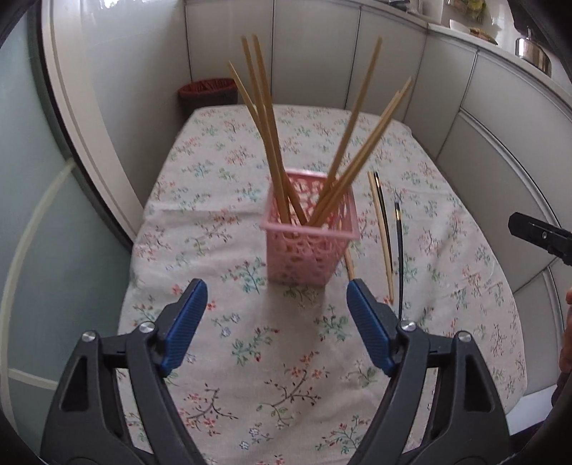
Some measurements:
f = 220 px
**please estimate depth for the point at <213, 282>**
I'd estimate 235 millimetres.

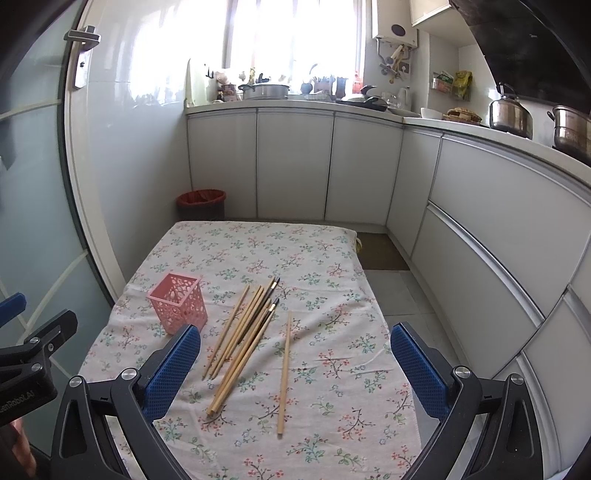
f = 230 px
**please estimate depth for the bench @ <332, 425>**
I'd estimate 260 millimetres.

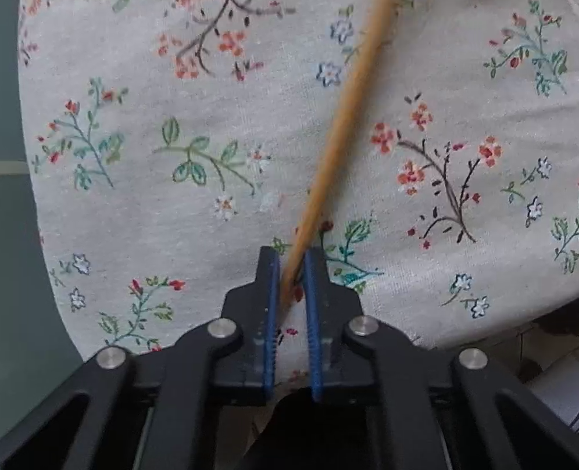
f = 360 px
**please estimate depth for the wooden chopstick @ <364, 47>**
I'd estimate 117 millimetres.

